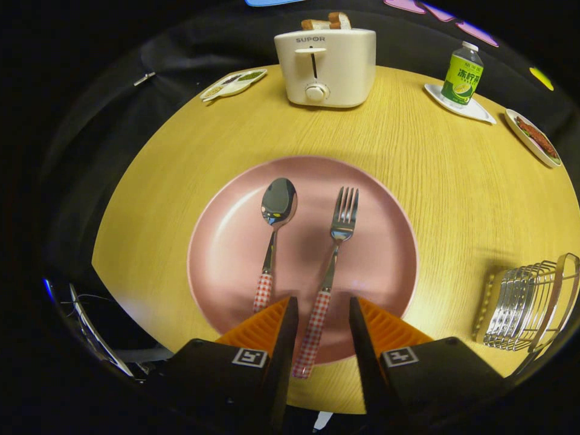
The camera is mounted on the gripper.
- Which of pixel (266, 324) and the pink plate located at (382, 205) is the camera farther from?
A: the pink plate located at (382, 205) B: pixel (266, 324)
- A: the pink plate located at (382, 205)
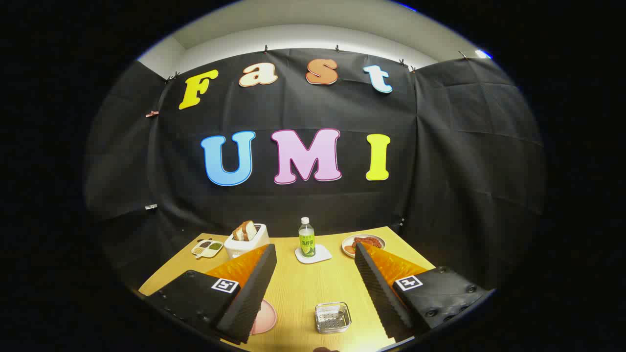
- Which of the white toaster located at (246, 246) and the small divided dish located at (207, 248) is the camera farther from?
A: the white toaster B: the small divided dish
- B: the small divided dish
